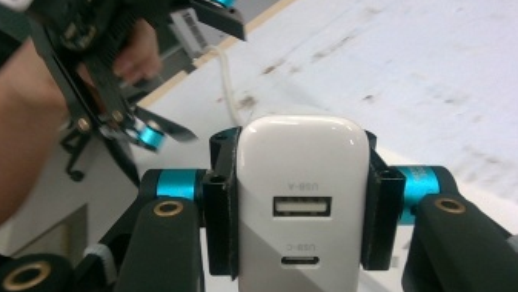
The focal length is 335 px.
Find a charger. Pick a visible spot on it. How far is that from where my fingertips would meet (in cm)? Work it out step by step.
Where the fingertips would meet: at (289, 191), depth ~ 11.2 cm
Charger: at (300, 214), depth ~ 9.1 cm
Ahead = object depth - fingertip depth = 9.1 - 11.2 = -2.1 cm
Right of the fingertips ~ 0.1 cm
Down from the fingertips ~ 0.5 cm
Total distance = sqrt(ahead**2 + right**2 + down**2) = sqrt((-2.1)**2 + 0.1**2 + 0.5**2) = 2.2 cm
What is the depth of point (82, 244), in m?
1.444
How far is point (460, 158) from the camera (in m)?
0.255
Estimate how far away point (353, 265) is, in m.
0.093
